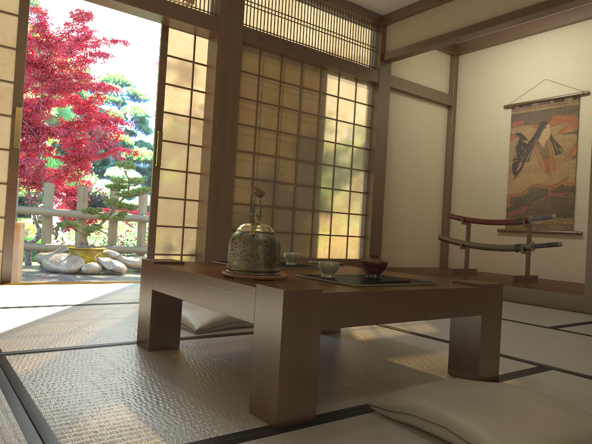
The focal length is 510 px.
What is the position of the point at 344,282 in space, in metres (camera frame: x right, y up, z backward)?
(0.15, -0.19, -1.61)

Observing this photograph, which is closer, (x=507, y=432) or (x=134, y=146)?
(x=507, y=432)

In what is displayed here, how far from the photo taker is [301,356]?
1334 mm

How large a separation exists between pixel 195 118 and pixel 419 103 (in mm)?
2995

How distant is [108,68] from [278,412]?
10.3m

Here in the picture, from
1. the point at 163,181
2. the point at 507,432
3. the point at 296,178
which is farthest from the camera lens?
the point at 296,178

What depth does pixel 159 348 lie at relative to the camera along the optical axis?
2.01 meters

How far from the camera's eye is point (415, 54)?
556 centimetres

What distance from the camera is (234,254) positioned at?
64.1 inches

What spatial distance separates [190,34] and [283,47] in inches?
35.9

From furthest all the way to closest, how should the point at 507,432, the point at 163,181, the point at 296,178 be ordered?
the point at 296,178
the point at 163,181
the point at 507,432

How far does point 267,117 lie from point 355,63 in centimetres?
128

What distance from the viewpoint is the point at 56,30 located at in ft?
31.8

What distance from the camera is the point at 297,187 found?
5.26 m

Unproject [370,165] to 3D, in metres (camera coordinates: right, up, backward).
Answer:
(0.85, 0.65, -5.83)

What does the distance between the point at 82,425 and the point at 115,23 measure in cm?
1054

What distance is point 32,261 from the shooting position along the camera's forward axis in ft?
31.3

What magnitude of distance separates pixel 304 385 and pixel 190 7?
13.2 ft

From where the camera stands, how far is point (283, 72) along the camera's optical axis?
5121 millimetres

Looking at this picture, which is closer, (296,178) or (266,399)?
(266,399)

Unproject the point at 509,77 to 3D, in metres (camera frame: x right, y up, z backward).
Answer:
(2.53, 1.72, -6.09)

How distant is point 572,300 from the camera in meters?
4.00

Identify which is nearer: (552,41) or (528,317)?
(528,317)
